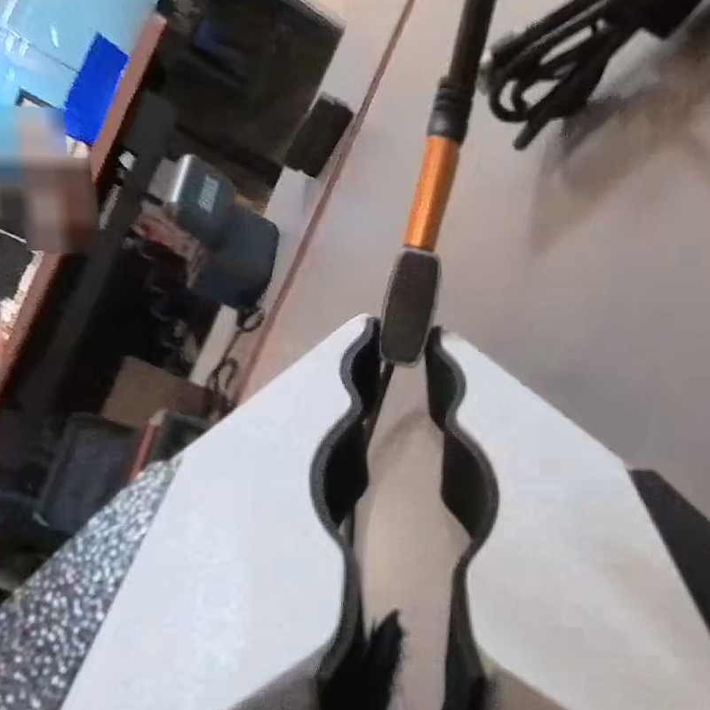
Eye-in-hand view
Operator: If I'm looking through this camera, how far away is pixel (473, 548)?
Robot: Somewhere near 20.1 centimeters.
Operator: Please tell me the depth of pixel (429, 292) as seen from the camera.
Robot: 13.1 centimeters or so.
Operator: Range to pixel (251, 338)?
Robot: Depth: 53.2 centimeters.
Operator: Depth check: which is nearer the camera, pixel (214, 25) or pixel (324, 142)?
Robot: Pixel (324, 142) sits closer.
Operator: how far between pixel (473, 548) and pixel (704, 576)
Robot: They're about 12.9 centimeters apart.
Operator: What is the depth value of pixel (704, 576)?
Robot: 7.5 centimeters or so.
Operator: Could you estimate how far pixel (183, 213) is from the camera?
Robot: About 51.0 centimeters.
